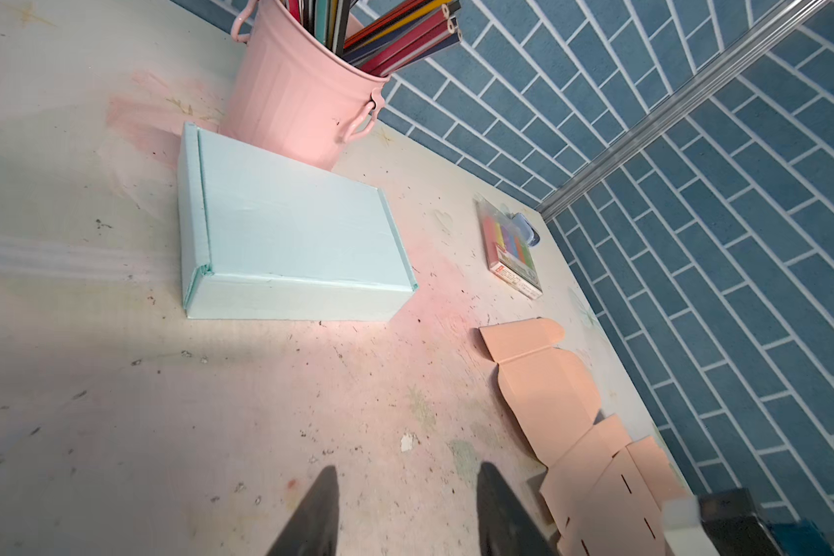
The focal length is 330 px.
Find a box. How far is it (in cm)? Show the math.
Location: (291, 243)
Endpoints: (296, 319), (298, 162)
Size in pixels = sqrt((298 - 296)**2 + (319 - 162)**2) = 157 px
Actual size ~ 11.0 cm
Depth = focal length * actual size / size in pixels = 330 * 11.0 / 157 = 23.1 cm
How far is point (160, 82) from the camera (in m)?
0.268
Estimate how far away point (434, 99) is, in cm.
52.4
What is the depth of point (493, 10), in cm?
44.2
